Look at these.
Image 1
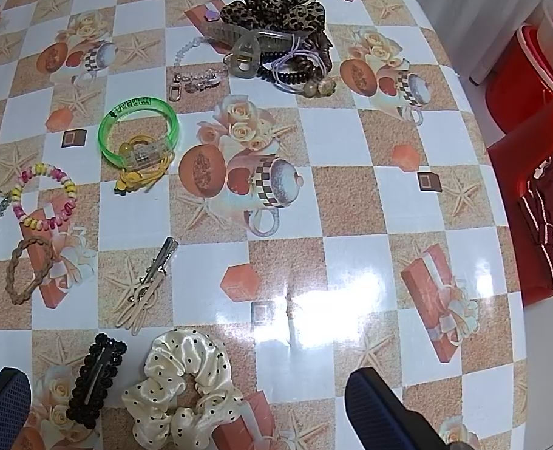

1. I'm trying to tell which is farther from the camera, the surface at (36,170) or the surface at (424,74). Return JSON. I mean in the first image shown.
{"value": "surface at (424,74)"}
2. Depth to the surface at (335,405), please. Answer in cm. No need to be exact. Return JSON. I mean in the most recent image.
{"value_cm": 28}
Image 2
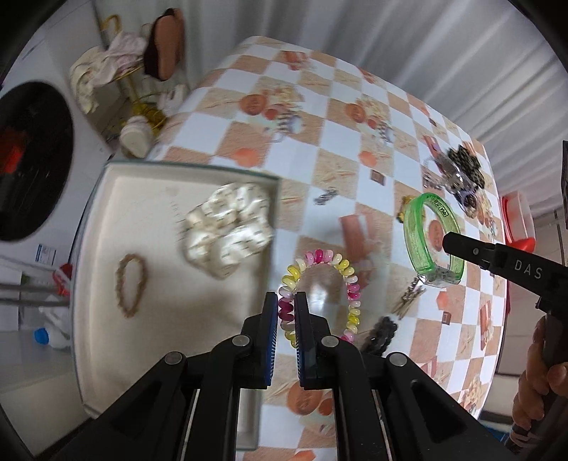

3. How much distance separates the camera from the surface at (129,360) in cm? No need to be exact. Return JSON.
{"value_cm": 17}
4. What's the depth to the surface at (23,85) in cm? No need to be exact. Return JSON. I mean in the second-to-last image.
{"value_cm": 34}
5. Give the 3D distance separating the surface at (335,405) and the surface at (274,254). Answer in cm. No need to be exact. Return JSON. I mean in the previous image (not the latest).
{"value_cm": 14}
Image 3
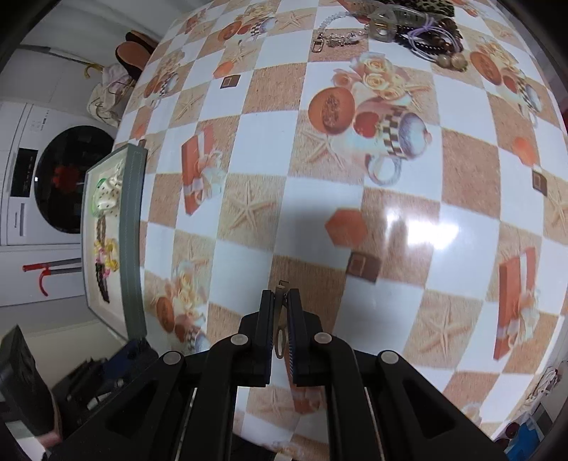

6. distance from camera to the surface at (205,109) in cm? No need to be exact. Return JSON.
{"value_cm": 22}
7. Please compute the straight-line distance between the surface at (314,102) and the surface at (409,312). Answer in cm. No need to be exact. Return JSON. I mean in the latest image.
{"value_cm": 20}
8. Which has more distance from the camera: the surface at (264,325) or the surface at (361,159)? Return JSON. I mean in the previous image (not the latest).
{"value": "surface at (361,159)"}
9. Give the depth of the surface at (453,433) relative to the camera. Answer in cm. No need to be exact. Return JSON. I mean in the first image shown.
{"value_cm": 28}
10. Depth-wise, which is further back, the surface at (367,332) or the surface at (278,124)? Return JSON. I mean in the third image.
{"value": "surface at (278,124)"}
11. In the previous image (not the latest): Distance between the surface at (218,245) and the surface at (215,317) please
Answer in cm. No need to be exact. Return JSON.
{"value_cm": 8}
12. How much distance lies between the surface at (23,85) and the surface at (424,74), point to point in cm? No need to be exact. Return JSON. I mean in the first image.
{"value_cm": 47}
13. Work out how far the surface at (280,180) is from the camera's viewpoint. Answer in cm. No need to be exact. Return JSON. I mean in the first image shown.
{"value_cm": 33}
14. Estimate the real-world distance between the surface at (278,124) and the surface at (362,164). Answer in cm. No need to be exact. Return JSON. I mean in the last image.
{"value_cm": 9}
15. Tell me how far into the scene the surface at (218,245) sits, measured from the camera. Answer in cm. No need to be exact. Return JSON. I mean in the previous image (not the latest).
{"value_cm": 17}
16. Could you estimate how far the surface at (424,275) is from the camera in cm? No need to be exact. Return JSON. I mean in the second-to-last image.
{"value_cm": 13}
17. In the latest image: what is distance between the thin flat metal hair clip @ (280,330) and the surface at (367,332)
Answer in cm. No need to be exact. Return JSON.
{"value_cm": 7}
